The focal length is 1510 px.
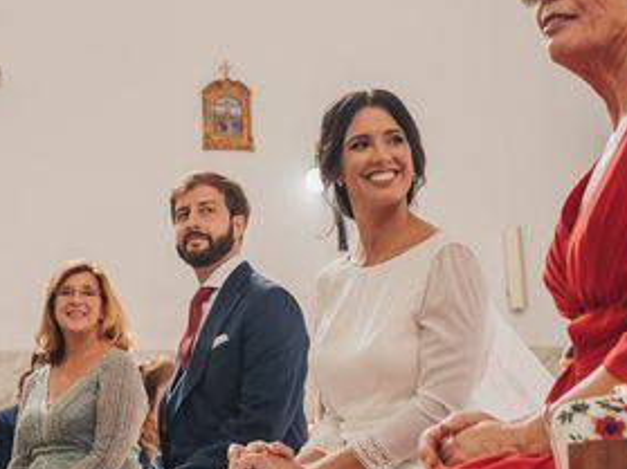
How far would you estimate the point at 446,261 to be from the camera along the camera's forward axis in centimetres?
357

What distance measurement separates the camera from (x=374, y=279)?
12.2 feet

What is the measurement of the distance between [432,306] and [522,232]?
23.0 ft

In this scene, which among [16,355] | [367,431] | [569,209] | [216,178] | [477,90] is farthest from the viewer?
[477,90]

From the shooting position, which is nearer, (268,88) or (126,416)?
(126,416)

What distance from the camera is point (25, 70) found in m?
9.35

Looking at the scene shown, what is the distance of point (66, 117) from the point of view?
9.39m

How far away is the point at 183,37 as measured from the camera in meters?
9.80

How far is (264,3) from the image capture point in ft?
33.0

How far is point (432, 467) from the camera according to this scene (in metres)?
2.33

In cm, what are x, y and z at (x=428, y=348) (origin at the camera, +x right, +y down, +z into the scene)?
(27, 27, 354)

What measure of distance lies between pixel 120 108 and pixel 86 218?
0.75 metres

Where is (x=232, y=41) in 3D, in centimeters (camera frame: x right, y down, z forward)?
(-53, -127, 992)

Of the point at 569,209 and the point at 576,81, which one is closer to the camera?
the point at 569,209

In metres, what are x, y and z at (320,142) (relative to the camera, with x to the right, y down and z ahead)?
(0.02, -0.24, 3.85)

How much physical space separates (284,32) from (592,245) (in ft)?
25.9

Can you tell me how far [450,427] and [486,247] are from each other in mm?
8019

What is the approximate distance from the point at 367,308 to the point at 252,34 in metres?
6.50

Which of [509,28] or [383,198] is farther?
[509,28]

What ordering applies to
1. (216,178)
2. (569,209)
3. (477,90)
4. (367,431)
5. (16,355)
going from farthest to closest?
(477,90) → (16,355) → (216,178) → (367,431) → (569,209)

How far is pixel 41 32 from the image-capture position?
30.9 ft

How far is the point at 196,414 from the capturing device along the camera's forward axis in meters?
4.21

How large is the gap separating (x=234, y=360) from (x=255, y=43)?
6041 mm
